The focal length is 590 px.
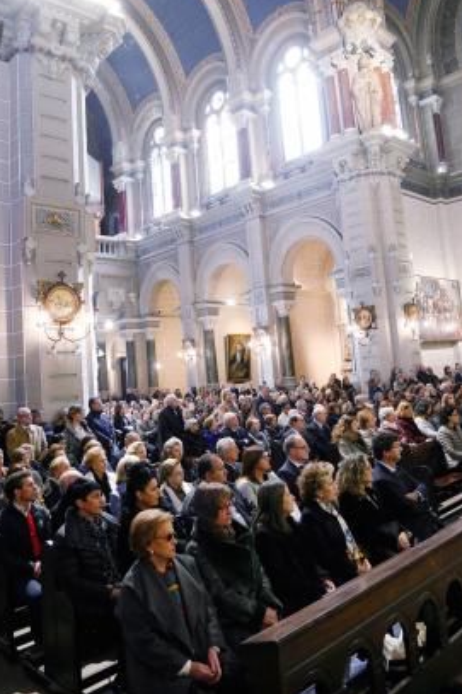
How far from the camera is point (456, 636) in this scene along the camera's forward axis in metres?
3.11

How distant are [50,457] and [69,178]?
454cm

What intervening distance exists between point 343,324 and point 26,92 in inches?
525

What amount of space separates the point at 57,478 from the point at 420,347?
12.4 metres

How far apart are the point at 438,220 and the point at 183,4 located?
10.7m

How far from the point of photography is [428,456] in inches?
236

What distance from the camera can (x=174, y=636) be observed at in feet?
8.24

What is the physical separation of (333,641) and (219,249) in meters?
16.8

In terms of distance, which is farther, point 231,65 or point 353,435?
point 231,65

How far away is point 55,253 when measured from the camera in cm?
853

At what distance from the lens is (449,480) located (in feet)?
20.3

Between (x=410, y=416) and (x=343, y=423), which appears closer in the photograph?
(x=343, y=423)

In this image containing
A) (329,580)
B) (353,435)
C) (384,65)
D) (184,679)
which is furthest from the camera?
(384,65)

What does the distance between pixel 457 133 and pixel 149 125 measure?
430 inches

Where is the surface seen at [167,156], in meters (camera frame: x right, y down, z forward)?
(-2.16, -6.61, 19.98)

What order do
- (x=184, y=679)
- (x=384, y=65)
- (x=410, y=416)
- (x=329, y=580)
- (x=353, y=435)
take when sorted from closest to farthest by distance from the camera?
(x=184, y=679) → (x=329, y=580) → (x=353, y=435) → (x=410, y=416) → (x=384, y=65)

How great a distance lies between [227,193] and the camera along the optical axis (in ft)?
59.1

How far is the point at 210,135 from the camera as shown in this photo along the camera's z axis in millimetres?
19410

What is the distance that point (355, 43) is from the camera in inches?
582

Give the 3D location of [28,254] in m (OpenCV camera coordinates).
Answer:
(-2.82, -1.30, 8.26)

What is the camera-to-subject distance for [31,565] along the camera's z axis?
3835mm

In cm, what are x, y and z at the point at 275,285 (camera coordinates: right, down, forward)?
(130, -182, 1703)

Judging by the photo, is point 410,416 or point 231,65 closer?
point 410,416
